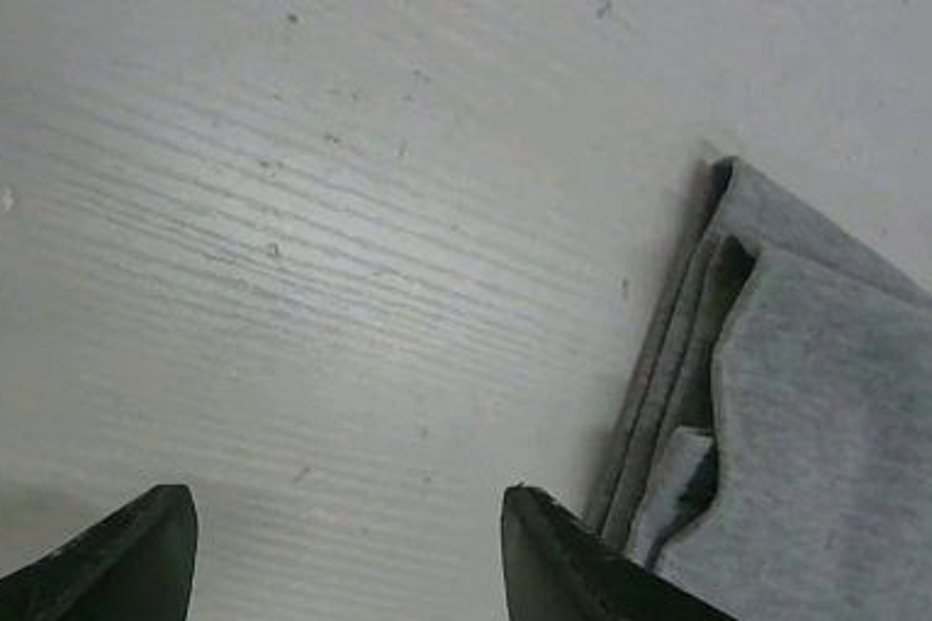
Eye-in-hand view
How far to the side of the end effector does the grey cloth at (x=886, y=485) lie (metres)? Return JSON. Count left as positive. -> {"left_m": -0.143}
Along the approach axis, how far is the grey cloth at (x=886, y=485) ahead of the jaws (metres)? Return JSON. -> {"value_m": 0.062}
